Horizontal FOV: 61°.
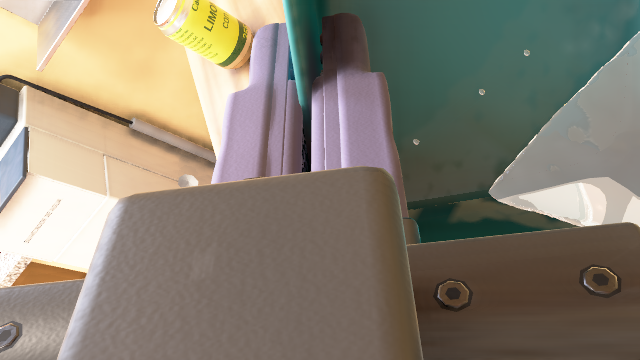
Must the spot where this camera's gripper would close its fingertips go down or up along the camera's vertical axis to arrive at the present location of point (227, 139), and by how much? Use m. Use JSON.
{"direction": "down", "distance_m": 0.025}

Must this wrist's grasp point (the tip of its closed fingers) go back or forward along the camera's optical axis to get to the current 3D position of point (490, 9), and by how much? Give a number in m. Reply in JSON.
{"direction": "forward", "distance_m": 0.028}

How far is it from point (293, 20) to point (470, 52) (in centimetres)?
9.2

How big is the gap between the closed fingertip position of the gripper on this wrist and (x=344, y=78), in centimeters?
3.6

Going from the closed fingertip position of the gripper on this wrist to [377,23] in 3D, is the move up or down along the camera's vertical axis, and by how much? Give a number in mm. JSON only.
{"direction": "up", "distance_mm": 19}

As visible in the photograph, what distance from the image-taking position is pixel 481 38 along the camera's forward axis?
18.6 cm

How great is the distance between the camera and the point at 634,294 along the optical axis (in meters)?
0.065

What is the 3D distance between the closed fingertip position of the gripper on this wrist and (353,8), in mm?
37

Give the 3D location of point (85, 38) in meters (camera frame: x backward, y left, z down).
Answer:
(-1.695, 0.727, -0.439)

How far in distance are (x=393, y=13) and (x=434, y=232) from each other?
0.075 metres

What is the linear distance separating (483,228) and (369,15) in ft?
0.268

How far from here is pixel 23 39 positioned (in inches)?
64.43

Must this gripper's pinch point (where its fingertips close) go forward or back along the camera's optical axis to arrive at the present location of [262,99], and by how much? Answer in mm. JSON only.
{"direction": "back", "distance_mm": 34}

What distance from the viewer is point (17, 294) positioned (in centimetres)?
8.1

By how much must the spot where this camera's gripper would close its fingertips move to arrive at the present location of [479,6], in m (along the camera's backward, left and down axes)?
(-0.027, -0.054, -0.024)

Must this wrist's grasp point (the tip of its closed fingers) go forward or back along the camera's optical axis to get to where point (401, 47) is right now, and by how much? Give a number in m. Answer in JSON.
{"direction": "forward", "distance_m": 0.031}

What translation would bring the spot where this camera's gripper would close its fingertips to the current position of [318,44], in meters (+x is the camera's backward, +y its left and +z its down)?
(-0.013, -0.001, -0.008)

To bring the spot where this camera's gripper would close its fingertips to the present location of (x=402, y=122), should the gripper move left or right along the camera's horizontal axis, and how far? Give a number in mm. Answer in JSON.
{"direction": "right", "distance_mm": 31}

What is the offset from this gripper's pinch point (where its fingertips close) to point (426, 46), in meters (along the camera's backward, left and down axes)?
(-0.031, -0.038, -0.012)

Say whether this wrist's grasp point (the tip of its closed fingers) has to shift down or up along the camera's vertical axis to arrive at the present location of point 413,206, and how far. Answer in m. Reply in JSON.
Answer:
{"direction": "down", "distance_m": 0.043}
